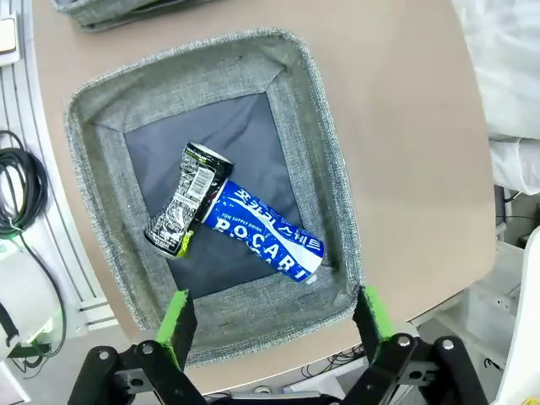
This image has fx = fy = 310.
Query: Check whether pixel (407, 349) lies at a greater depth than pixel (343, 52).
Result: no
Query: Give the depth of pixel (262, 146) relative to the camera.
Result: about 323 millimetres
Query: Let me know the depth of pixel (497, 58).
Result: about 326 millimetres
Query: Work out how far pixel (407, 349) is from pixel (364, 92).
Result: about 322 millimetres
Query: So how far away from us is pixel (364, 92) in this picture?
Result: about 340 millimetres
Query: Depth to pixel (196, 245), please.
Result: about 328 millimetres
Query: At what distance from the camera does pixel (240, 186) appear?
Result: about 301 millimetres
